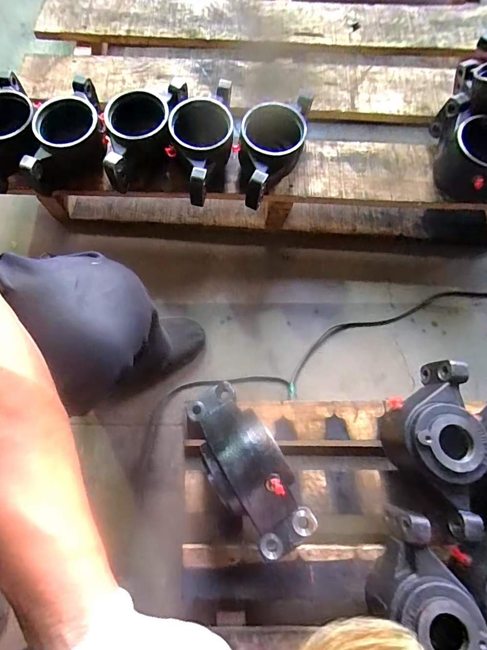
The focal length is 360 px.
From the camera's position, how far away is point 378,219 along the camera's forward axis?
2.675ft

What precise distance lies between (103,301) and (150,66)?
752 mm

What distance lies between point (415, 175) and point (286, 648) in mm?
809

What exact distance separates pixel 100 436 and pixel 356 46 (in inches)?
41.53

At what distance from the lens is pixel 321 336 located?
0.76m

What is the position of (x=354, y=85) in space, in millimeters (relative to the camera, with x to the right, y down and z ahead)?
(249, -546, 797)

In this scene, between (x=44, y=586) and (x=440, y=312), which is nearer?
(x=44, y=586)

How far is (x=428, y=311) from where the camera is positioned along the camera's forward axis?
790 mm

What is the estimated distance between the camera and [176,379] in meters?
0.71

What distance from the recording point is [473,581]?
0.56 meters

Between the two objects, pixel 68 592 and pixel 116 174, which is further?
pixel 116 174

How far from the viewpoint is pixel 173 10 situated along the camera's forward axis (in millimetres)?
826

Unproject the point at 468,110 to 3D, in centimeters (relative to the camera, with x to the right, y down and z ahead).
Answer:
(40.7, -39.5, 66.9)

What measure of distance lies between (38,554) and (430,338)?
76.2 cm

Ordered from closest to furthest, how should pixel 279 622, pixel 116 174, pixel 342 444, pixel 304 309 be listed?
pixel 279 622
pixel 116 174
pixel 342 444
pixel 304 309

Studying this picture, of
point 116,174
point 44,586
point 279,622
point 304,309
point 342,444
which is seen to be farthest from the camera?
point 304,309

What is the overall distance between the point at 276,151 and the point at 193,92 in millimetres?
339

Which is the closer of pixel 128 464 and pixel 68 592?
pixel 68 592

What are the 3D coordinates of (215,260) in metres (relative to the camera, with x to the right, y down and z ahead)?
(-0.065, -0.147, 0.785)

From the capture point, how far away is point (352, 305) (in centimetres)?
78.5

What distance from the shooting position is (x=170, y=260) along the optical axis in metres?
0.78

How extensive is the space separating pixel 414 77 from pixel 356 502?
88.6 cm

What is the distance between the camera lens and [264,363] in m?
0.74
